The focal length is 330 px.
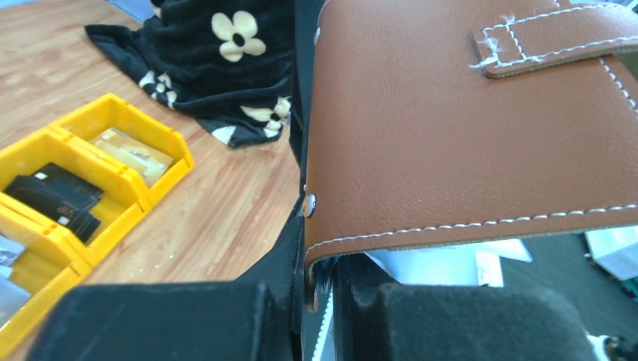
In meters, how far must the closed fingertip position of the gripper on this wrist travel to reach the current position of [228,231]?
0.48

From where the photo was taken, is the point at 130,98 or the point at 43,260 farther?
the point at 130,98

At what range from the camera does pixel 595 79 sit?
3.57 inches

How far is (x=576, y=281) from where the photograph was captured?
2795mm

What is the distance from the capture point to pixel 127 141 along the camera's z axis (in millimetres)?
575

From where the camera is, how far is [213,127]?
0.71 m

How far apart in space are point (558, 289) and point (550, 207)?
10.521 feet

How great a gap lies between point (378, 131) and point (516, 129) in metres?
0.04

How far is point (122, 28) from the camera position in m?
0.70

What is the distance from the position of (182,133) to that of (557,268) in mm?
3249

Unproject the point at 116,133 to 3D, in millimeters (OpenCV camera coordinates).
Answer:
(-373, -90, 578)

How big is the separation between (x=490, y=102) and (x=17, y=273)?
21.85 inches

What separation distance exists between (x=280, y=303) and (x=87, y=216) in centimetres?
53.1

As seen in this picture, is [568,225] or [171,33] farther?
[171,33]

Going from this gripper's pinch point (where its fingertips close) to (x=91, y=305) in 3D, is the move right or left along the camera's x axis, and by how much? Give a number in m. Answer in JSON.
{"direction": "left", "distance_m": 0.023}

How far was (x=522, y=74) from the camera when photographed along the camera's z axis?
99 millimetres

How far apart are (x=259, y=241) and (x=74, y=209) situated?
28.7 cm

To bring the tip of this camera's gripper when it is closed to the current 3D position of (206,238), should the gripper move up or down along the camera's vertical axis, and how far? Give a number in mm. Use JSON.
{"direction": "down", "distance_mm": 75}

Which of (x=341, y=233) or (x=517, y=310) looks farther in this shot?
(x=341, y=233)

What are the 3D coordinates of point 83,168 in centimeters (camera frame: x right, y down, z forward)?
(-36.2, -2.4, 48.3)

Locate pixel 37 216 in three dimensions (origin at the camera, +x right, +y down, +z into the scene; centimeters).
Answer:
(-35.0, 3.9, 39.0)

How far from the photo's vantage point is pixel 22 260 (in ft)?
1.36

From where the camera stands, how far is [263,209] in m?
0.66

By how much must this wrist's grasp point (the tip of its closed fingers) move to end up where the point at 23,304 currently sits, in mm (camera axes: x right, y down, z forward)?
(-350, 123, 226)

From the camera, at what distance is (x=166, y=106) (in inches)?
27.14

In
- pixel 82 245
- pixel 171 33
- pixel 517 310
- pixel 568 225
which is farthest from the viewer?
pixel 171 33

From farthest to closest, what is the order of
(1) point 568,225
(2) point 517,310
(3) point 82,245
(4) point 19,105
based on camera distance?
(4) point 19,105 → (3) point 82,245 → (1) point 568,225 → (2) point 517,310
